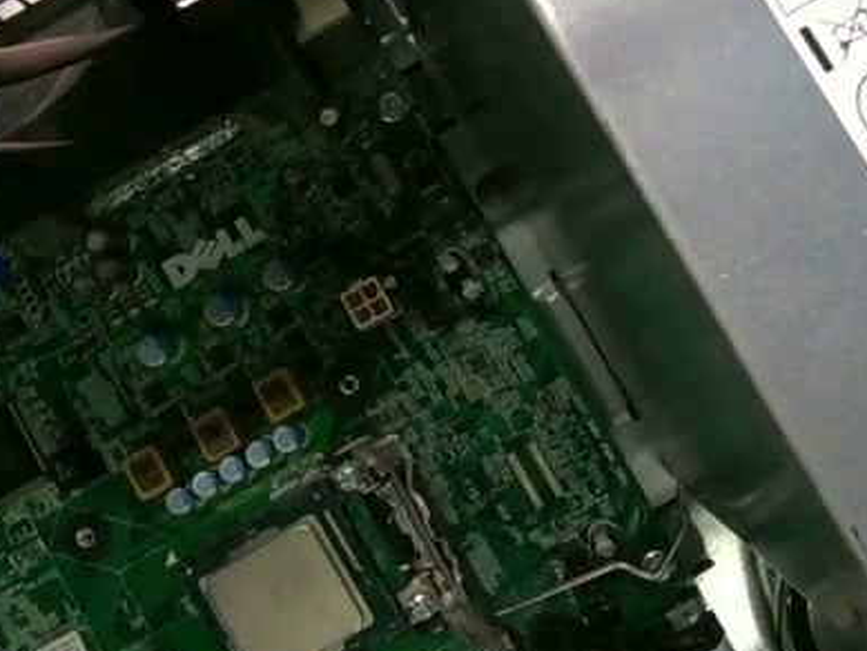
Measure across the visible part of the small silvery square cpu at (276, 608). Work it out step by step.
True span: about 3.3 cm
Edges: (226, 637), (346, 569)
Apparent span = sqrt((346 - 226)^2 + (637 - 569)^2) = 138 px
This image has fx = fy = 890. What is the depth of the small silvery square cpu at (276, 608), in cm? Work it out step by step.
Distance = focal length * true span / apparent span = 890 * 3.3 / 138 = 21.3 cm
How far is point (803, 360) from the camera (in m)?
0.08
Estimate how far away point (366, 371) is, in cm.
22.0
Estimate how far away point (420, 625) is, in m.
0.21
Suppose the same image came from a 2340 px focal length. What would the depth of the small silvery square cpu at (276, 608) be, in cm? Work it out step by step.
Distance = focal length * true span / apparent span = 2340 * 3.3 / 138 = 56.0 cm
